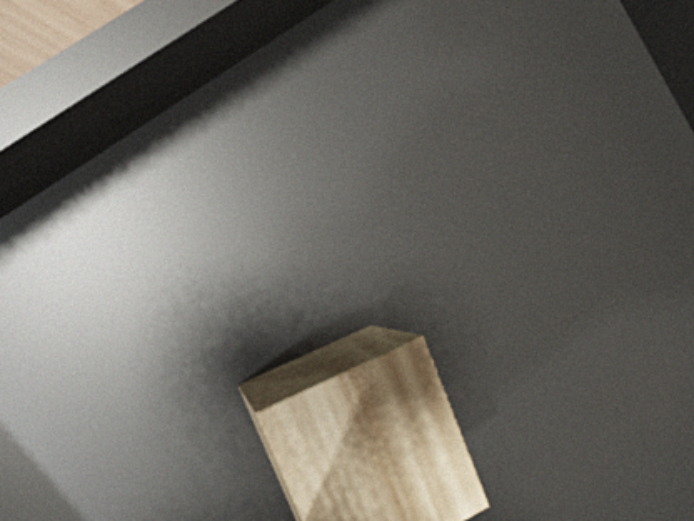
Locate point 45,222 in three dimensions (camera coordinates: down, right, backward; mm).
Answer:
(-8, -67, -144)

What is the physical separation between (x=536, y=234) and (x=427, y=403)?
2.72 inches

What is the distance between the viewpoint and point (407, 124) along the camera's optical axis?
16.7 cm

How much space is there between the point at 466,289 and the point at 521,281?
0.053 feet

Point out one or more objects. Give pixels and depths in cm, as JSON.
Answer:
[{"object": "block", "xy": [366, 443], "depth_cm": 12.3}, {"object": "tray", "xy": [309, 197], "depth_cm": 15.9}]

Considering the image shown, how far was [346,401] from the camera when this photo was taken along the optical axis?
12.2cm

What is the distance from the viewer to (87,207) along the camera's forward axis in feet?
0.479

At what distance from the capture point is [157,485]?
0.482ft

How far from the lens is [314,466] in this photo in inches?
4.74

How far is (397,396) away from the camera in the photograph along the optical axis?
12.5 cm

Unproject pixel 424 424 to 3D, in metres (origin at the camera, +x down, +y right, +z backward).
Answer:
(0.033, 0.016, -0.126)

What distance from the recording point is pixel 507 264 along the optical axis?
0.173 metres

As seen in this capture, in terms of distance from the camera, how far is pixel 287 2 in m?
0.139
